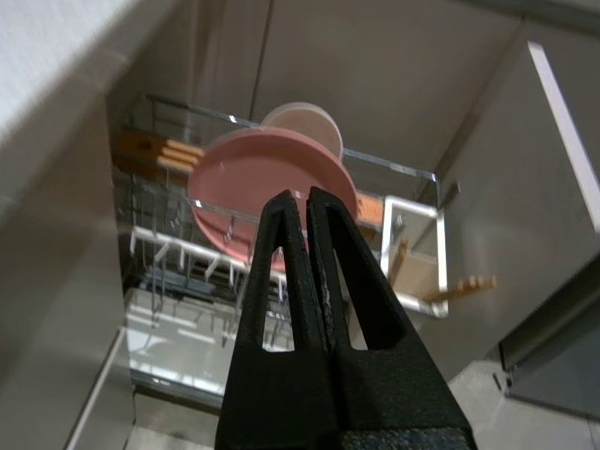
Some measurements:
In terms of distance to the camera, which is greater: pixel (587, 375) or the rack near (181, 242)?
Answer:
Pixel (587, 375).
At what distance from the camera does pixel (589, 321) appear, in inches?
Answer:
38.2 inches.
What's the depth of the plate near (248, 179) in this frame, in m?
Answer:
0.582 metres.
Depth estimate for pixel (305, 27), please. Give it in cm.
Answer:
65.2 centimetres.
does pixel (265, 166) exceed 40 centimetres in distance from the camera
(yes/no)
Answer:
Yes.
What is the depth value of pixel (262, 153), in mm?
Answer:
551 millimetres.
